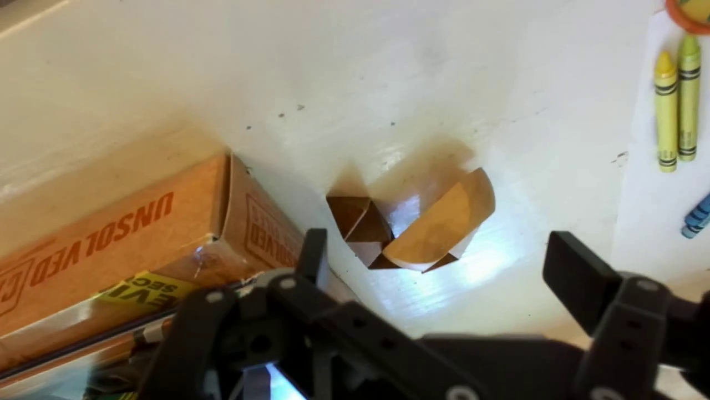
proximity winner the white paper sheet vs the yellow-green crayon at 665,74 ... the yellow-green crayon
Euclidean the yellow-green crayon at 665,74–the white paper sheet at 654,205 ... 120 mm
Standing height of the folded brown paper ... 38 mm
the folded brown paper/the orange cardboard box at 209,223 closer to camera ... the orange cardboard box
